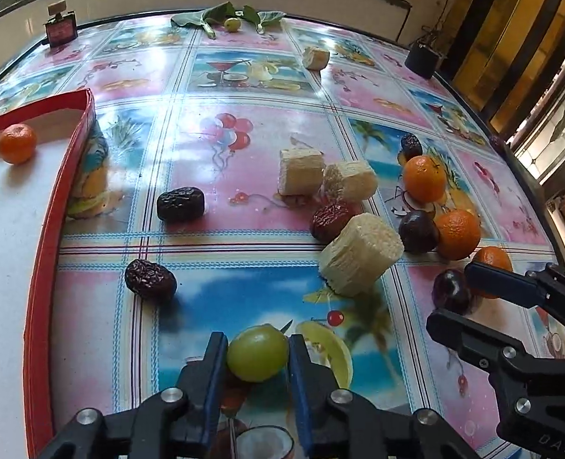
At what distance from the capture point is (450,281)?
0.146m

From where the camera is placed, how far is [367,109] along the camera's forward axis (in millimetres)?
270

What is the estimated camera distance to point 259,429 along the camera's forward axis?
99 mm

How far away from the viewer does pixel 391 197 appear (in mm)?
200

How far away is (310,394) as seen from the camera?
0.251 ft

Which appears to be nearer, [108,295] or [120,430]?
[120,430]

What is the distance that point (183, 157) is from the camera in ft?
0.584

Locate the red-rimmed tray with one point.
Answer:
(43, 256)

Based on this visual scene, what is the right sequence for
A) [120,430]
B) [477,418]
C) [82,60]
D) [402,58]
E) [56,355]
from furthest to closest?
[402,58]
[82,60]
[477,418]
[56,355]
[120,430]

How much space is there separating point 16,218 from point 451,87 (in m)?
0.629

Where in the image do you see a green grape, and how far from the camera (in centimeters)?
[257,360], 10.1 centimeters

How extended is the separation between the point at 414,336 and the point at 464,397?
0.055 metres

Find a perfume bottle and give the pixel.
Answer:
[61, 28]

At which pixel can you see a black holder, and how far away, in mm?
[422,57], 398 mm

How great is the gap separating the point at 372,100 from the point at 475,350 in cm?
27.5

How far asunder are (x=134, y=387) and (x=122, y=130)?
179mm

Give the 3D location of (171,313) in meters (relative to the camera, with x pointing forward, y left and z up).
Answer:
(0.121, 0.051, -0.038)

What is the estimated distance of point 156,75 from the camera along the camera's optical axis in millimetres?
241

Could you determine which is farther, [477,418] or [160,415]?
[477,418]

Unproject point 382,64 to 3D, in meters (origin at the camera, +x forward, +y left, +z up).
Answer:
(0.395, -0.166, 0.275)

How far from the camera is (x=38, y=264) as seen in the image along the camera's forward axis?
88 millimetres
